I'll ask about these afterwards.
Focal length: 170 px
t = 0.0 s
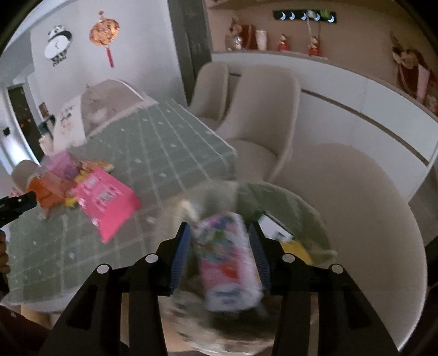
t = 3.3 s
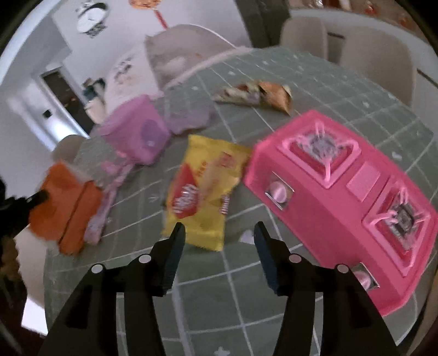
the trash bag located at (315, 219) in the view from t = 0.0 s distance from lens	0.208 m
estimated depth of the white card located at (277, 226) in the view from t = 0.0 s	0.229 m
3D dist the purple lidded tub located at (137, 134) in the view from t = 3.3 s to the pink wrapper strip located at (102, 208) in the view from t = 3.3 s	0.136 m
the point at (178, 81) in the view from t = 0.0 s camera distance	1.921 m
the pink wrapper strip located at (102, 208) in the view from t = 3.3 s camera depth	0.229 m
